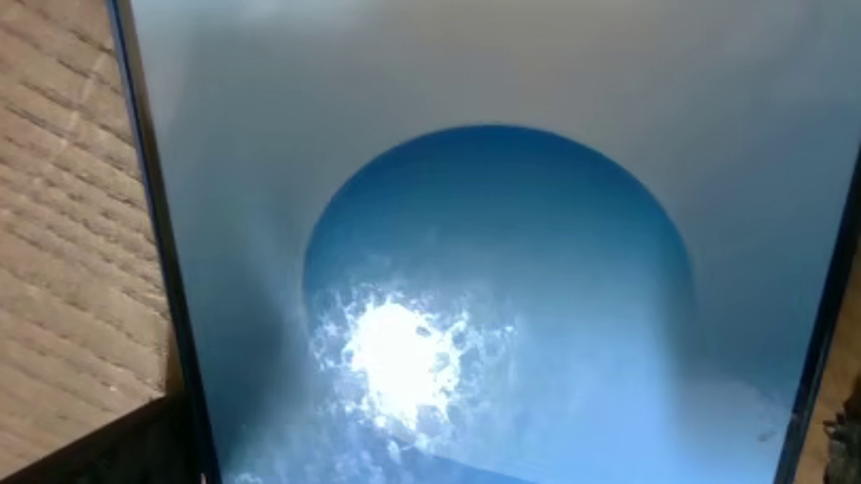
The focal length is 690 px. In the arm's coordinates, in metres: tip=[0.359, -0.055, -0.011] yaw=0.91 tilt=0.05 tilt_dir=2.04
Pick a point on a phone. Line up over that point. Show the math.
Phone: pixel (514, 37)
Spot straight below the gripper: (515, 439)
Error right in the picture ≈ 0.000 m
Error up in the picture ≈ 0.056 m
Picture right, in the arm's axes = (cos(yaw), sin(yaw)) = (cos(0.91), sin(0.91)) = (0.614, 0.790)
Picture up, in the arm's axes = (-sin(yaw), cos(yaw)) = (-0.790, 0.614)
Move = error right × picture right + error up × picture up = 0.000 × (0.614, 0.790) + 0.056 × (-0.790, 0.614) = (-0.044, 0.034) m
Goal = tip + move = (0.359, -0.055) + (-0.044, 0.034) = (0.315, -0.021) m
Distance to move = √((-0.044)² + 0.034²) = 0.056 m
Lined up before the move (within 0.02 m)? 0.056 ≥ 0.02, so no
